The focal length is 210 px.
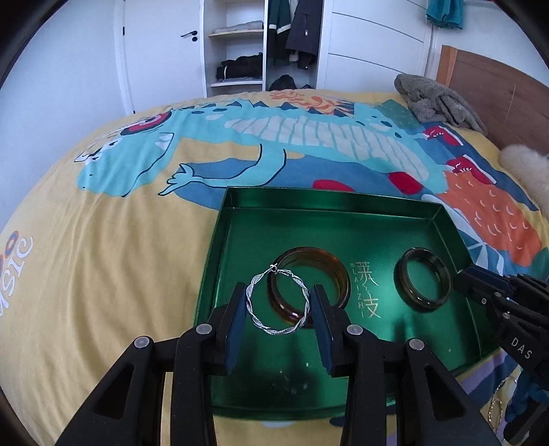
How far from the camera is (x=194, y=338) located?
0.223 ft

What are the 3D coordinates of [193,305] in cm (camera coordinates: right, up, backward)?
(-7.8, -6.6, -17.4)

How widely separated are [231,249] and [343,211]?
0.473 ft

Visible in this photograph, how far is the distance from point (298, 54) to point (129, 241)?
1514 millimetres

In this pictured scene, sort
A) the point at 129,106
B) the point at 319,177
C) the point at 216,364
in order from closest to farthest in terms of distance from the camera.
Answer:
the point at 216,364 < the point at 319,177 < the point at 129,106

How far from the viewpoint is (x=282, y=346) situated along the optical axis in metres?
0.155

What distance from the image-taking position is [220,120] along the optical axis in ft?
1.526

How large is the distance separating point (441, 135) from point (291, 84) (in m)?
1.169

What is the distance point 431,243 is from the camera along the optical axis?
234mm

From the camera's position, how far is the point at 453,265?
21.0 centimetres

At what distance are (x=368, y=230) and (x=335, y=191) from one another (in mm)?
63

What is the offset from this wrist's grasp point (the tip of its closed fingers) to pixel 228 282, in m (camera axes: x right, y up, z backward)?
(-0.047, -0.011, -0.061)

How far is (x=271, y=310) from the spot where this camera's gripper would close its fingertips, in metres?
0.055

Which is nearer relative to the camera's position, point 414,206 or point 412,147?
point 414,206

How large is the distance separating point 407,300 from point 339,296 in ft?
0.259

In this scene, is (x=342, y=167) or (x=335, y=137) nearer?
(x=342, y=167)

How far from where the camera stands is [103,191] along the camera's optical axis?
10.63 inches

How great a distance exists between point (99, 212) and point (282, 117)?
0.455 m

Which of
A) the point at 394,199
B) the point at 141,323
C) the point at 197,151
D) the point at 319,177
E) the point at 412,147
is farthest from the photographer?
the point at 412,147

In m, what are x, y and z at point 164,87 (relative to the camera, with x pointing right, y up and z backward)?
(-1.091, 1.380, -1.425)

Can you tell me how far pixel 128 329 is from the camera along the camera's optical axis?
0.483 feet

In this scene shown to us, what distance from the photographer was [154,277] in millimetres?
187

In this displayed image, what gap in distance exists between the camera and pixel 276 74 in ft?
3.979

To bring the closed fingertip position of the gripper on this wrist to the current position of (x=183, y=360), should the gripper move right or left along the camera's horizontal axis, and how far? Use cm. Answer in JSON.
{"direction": "left", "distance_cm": 3.2}

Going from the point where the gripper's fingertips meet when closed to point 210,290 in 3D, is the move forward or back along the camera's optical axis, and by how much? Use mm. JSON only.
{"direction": "forward", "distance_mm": 38}

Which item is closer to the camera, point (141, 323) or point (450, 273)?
point (141, 323)

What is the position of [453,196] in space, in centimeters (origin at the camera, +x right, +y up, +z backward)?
(33.0, 7.1, -29.4)
